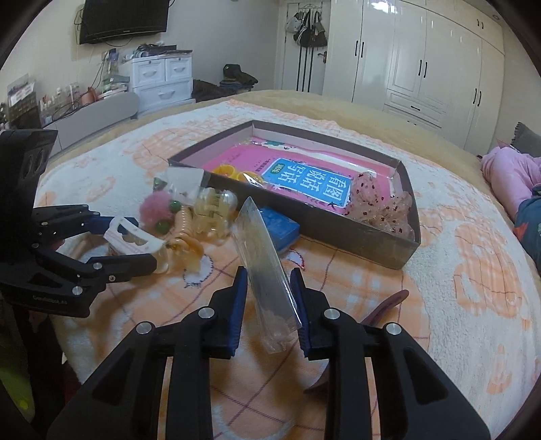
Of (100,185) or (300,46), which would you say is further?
(300,46)

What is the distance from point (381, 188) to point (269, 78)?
334.2 centimetres

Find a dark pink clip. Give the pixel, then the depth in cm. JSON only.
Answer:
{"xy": [388, 301], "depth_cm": 11.8}

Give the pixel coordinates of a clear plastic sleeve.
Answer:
(264, 250)

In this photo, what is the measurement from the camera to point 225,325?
6.9 cm

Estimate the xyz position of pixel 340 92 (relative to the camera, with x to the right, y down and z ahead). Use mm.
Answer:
(894, -1614, 2117)

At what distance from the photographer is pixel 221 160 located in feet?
1.04

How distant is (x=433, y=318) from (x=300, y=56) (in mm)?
3504

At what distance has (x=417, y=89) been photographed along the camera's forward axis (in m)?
1.57

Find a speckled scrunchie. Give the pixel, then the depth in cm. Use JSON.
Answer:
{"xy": [382, 202], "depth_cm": 21.2}

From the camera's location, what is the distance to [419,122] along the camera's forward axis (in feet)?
5.86

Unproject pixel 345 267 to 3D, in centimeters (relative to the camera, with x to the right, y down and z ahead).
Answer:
(6.9, 4.1, 17.5)

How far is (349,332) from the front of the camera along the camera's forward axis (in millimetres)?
60

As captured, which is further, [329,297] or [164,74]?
[164,74]

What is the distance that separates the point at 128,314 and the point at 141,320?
0.52 inches

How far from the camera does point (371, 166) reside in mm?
332

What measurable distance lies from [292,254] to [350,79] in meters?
2.68

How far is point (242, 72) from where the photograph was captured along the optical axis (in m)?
1.99

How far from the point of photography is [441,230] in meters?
0.22

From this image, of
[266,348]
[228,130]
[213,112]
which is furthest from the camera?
[213,112]
